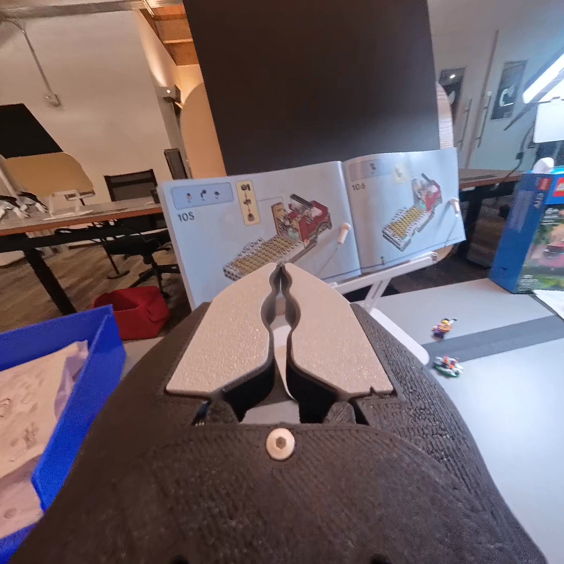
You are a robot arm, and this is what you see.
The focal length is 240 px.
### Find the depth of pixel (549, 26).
143.0 in

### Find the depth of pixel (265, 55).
8.9 in

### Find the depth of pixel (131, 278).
106.1 in

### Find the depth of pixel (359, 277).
11.1 in

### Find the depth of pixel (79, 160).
141.4 in

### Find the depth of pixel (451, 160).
12.5 in

